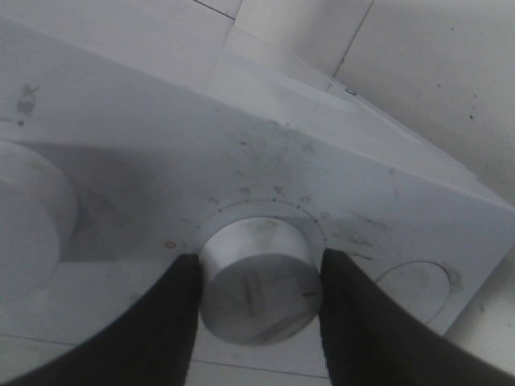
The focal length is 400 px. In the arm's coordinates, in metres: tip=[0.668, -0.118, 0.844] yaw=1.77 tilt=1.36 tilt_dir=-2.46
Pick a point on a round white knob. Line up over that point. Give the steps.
Round white knob: pixel (257, 266)
Going straight down, the gripper lands at: (258, 281)
Error right in the image ≈ 0.011 m
Error up in the image ≈ -0.001 m
Image right, in the arm's axes = (cos(yaw), sin(yaw)) = (cos(1.77), sin(1.77)) = (-0.198, 0.980)
Image up, in the arm's axes = (-sin(yaw), cos(yaw)) = (-0.980, -0.198)
Move = error right × image right + error up × image up = 0.011 × (-0.198, 0.980) + (-0.001) × (-0.980, -0.198) = (-0.001, 0.011) m
New position = tip + move = (0.668, -0.118) + (-0.001, 0.011) = (0.667, -0.107) m
Distance to move = √((-0.001)² + 0.011²) = 0.011 m
Lined up before moving (within 0.02 m)? 0.011 < 0.02, so yes
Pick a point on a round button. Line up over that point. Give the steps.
Round button: pixel (414, 293)
Going straight down, the gripper lands at: (258, 281)
Error right in the image ≈ -0.003 m
Error up in the image ≈ 0.010 m (measured in the arm's xy plane; from this camera angle, the point appears below the landing spot)
Image right, in the arm's axes = (cos(yaw), sin(yaw)) = (cos(1.77), sin(1.77)) = (-0.198, 0.980)
Image up, in the arm's axes = (-sin(yaw), cos(yaw)) = (-0.980, -0.198)
Move = error right × image right + error up × image up = -0.003 × (-0.198, 0.980) + 0.010 × (-0.980, -0.198) = (-0.009, -0.005) m
New position = tip + move = (0.668, -0.118) + (-0.009, -0.005) = (0.659, -0.123) m
Distance to move = √((-0.009)² + (-0.005)²) = 0.010 m
Lined up before moving (within 0.02 m)? 0.010 < 0.02, so yes
